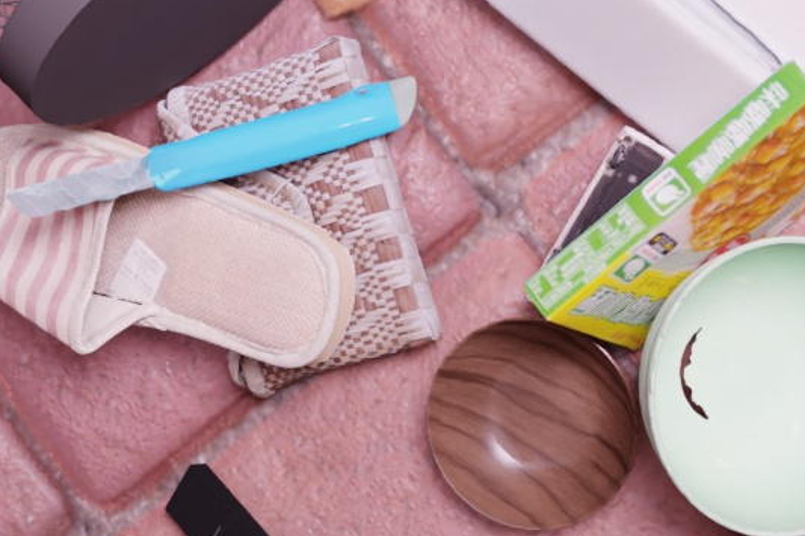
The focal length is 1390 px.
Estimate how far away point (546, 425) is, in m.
0.755
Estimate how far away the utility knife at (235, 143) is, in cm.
73.8
